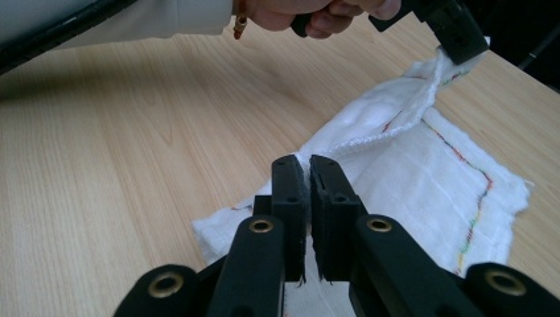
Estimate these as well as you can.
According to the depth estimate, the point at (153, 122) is 237 millimeters from the camera.
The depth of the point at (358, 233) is 68 millimeters.
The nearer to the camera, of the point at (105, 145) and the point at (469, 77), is the point at (105, 145).
